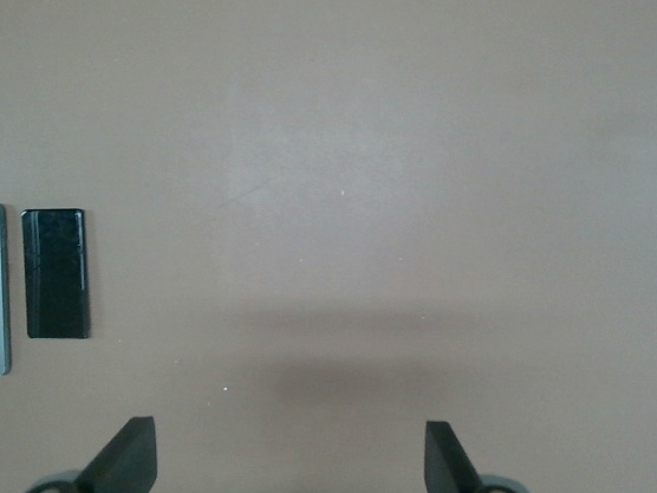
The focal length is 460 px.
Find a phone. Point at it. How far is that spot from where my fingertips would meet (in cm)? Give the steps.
Where the fingertips would meet: at (295, 430), depth ≈ 16.4 cm
Phone: at (53, 232), depth ≈ 54.6 cm
Forward = object depth - fingertip depth = 54.6 - 16.4 = 38.2 cm
Right of the fingertips ≈ -31.6 cm
Down from the fingertips ≈ -9.8 cm
Distance = √(forward² + right² + down²) = √(38.2² + (-31.6)² + (-9.8)²) = 50.5 cm
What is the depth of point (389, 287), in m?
0.549
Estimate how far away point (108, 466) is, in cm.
12.0
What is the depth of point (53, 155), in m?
0.543
